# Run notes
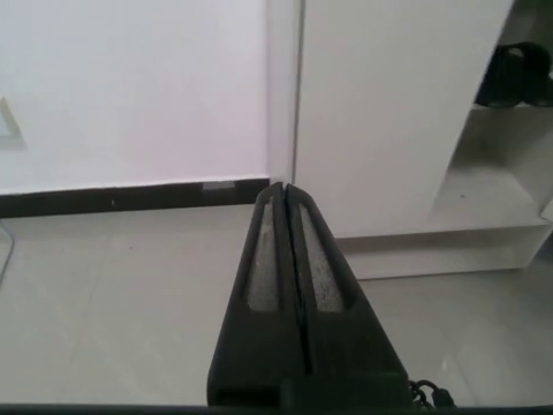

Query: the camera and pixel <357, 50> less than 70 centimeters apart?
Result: yes
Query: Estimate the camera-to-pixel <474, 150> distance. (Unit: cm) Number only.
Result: 76.8
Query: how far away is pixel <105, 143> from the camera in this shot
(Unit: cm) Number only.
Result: 70.8
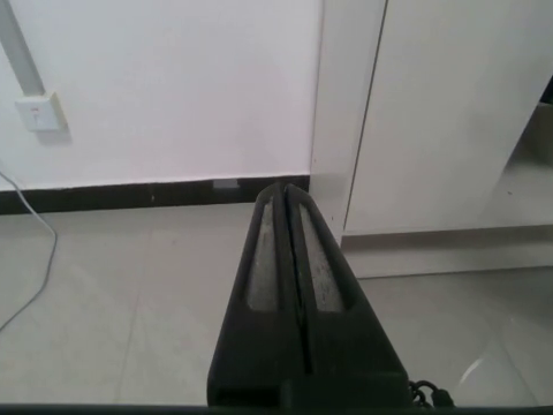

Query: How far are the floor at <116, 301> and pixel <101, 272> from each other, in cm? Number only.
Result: 7.5
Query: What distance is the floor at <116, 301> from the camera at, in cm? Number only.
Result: 64.0
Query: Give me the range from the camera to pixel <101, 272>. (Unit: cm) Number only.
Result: 68.0
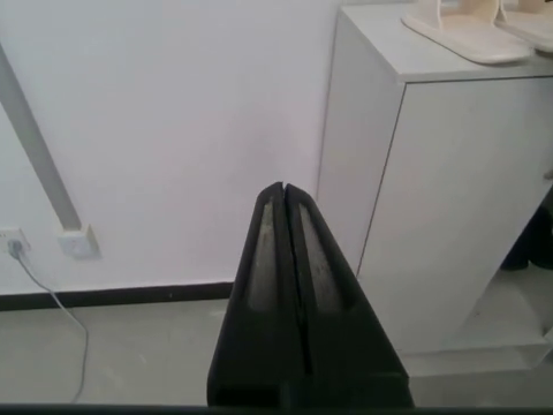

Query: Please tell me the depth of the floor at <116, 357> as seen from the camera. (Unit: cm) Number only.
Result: 82.3
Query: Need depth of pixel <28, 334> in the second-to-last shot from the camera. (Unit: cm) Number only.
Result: 58.6
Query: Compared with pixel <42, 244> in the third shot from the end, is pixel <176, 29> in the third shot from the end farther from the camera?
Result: no
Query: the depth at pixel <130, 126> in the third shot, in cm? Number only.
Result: 63.2
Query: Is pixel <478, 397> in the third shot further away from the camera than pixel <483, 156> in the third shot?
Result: yes
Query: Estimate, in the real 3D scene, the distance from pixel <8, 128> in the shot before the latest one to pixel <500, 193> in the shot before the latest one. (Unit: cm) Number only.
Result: 89.9
